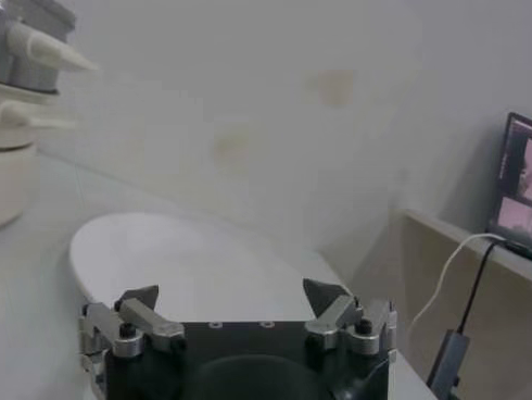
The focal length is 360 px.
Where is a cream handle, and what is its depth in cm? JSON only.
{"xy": [34, 45], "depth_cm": 28.1}
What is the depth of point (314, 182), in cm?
74.6
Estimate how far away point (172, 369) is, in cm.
13.5
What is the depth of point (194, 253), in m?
0.485
